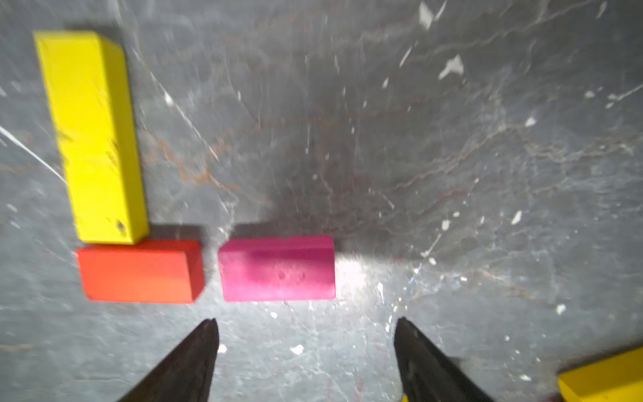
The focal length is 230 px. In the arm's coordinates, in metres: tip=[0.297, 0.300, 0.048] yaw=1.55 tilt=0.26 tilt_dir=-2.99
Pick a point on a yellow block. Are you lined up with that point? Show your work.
Yellow block: pixel (81, 60)
Going straight down, the gripper lands at: (315, 298)
Gap right in the picture ~ -0.098 m
Gap up in the picture ~ 0.103 m
Picture right, in the arm's axes = (cos(yaw), sin(yaw)) = (cos(1.55), sin(1.55)) = (0.021, 1.000)
Picture up, in the arm's axes = (-sin(yaw), cos(yaw)) = (-1.000, 0.021)
Move = gap right * picture right + gap up * picture up = -0.098 * (0.021, 1.000) + 0.103 * (-1.000, 0.021) = (-0.105, -0.096) m
Target = tip + move = (0.297, 0.300) + (-0.105, -0.096) = (0.192, 0.204) m
Length of the move = sqrt((-0.105)**2 + (-0.096)**2) = 0.142 m
Lined up (within 0.02 m)? 0.142 >= 0.02, so no
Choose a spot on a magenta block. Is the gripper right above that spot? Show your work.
Magenta block: pixel (271, 270)
Going straight down, the gripper lands at: (315, 298)
Gap right in the picture ~ -0.022 m
Gap up in the picture ~ 0.015 m
Picture right, in the arm's axes = (cos(yaw), sin(yaw)) = (cos(1.55), sin(1.55)) = (0.021, 1.000)
Picture up, in the arm's axes = (-sin(yaw), cos(yaw)) = (-1.000, 0.021)
Move = gap right * picture right + gap up * picture up = -0.022 * (0.021, 1.000) + 0.015 * (-1.000, 0.021) = (-0.015, -0.022) m
Target = tip + move = (0.297, 0.300) + (-0.015, -0.022) = (0.282, 0.278) m
Length of the move = sqrt((-0.015)**2 + (-0.022)**2) = 0.027 m
Lined up (within 0.02 m)? 0.027 >= 0.02, so no
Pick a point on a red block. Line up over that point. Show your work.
Red block: pixel (152, 271)
Going straight down, the gripper lands at: (315, 298)
Gap right in the picture ~ -0.082 m
Gap up in the picture ~ 0.012 m
Picture right, in the arm's axes = (cos(yaw), sin(yaw)) = (cos(1.55), sin(1.55)) = (0.021, 1.000)
Picture up, in the arm's axes = (-sin(yaw), cos(yaw)) = (-1.000, 0.021)
Move = gap right * picture right + gap up * picture up = -0.082 * (0.021, 1.000) + 0.012 * (-1.000, 0.021) = (-0.014, -0.082) m
Target = tip + move = (0.297, 0.300) + (-0.014, -0.082) = (0.283, 0.218) m
Length of the move = sqrt((-0.014)**2 + (-0.082)**2) = 0.083 m
Lined up already (within 0.02 m)? 0.083 >= 0.02, so no
